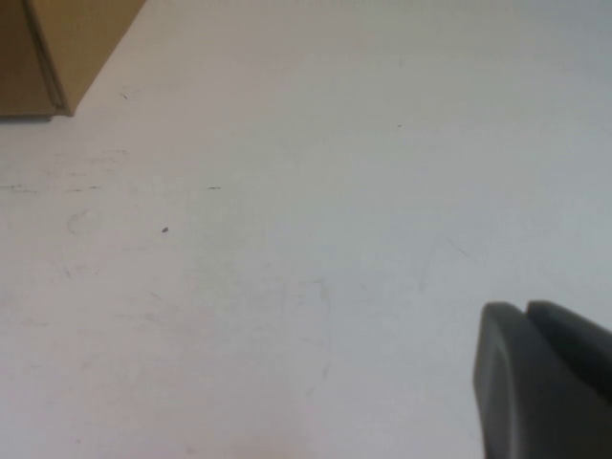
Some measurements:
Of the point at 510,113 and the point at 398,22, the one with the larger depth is the point at 398,22.
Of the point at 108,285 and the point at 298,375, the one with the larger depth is the point at 108,285.
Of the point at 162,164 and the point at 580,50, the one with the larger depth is the point at 580,50.
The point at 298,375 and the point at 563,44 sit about 41 cm from each other.
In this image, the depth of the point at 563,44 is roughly 50 cm.
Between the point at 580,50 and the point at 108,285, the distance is 43 cm.
